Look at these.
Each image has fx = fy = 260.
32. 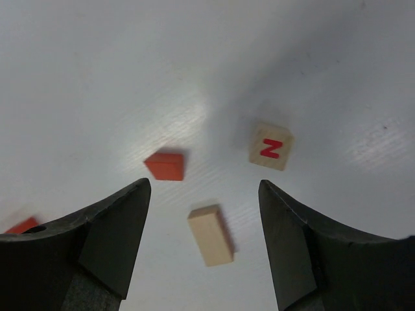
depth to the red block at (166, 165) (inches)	8.9
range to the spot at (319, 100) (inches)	8.5
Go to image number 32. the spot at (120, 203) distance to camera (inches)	4.1
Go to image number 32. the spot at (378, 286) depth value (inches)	1.8
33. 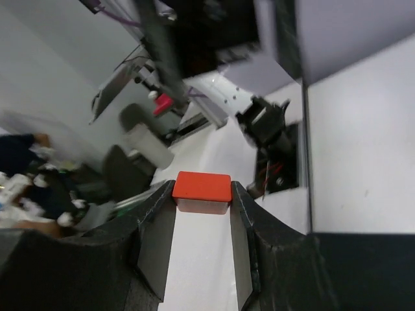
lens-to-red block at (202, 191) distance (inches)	5.0
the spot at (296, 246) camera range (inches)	1.5
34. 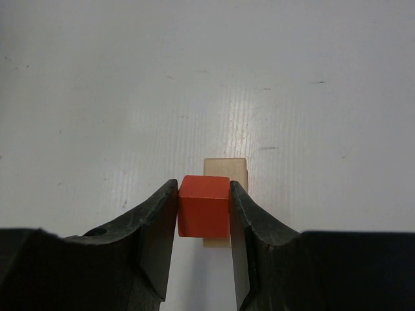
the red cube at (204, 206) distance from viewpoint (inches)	5.6
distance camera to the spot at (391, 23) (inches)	10.5
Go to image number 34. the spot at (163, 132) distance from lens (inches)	10.4
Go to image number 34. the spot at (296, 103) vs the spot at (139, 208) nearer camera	spot at (139, 208)
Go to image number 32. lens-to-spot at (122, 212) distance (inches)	4.2
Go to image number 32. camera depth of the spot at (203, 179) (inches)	9.9
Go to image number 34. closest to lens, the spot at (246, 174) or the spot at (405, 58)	spot at (246, 174)
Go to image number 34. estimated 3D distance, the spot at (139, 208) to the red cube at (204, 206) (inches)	2.0
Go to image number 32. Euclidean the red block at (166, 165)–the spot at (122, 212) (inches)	4.8
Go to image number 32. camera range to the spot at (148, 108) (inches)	9.4
